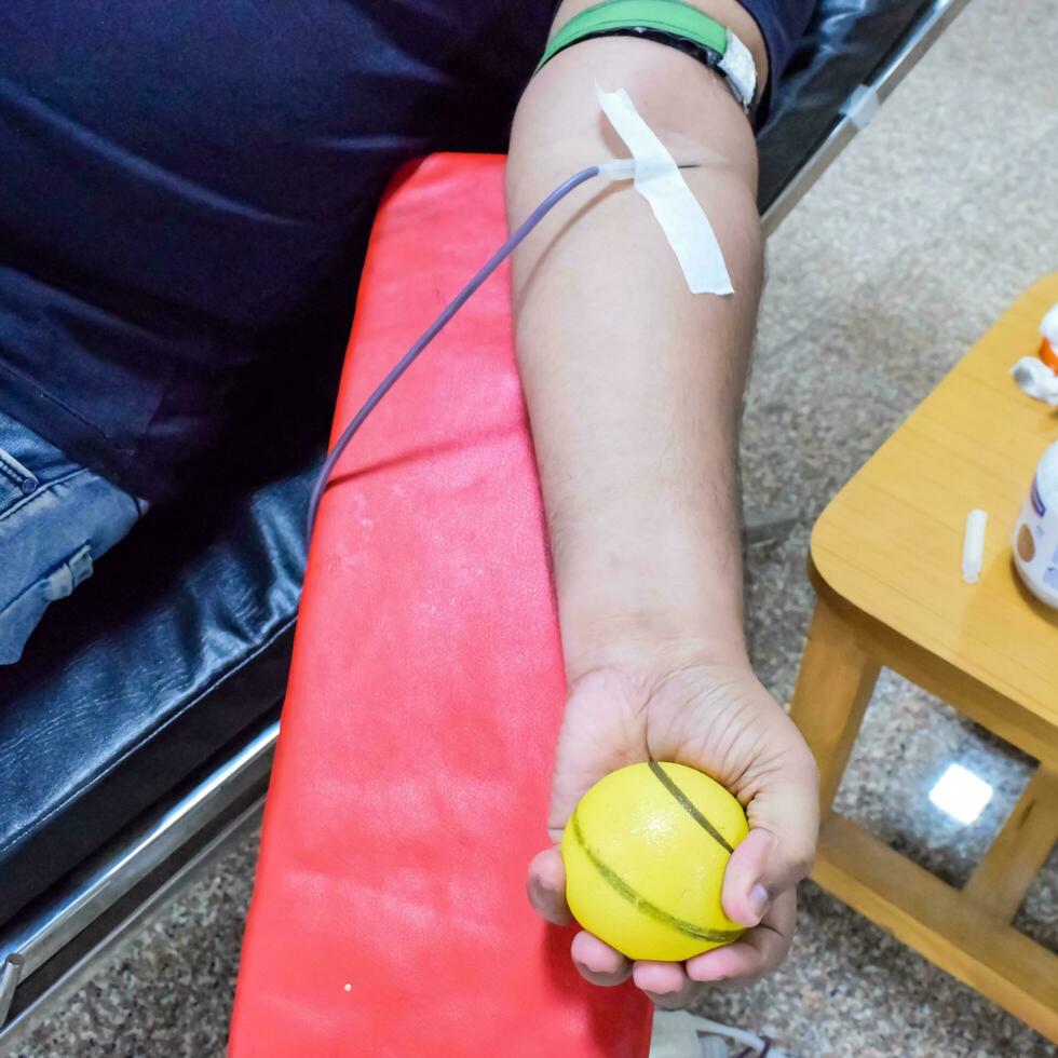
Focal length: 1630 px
Seen from the camera, of the yellow stress ball at (653, 860) and the surface at (456, 314) the further one is the surface at (456, 314).
Of the two, the surface at (85, 682) and the white medical tape at (668, 198), the one nearest the camera is the white medical tape at (668, 198).
Of the pair the surface at (706, 714) and the surface at (686, 73), the one farther out is the surface at (686, 73).
The real-world distance between the yellow stress ball at (653, 860) and the surface at (456, 314) is approximately 25.9 centimetres.
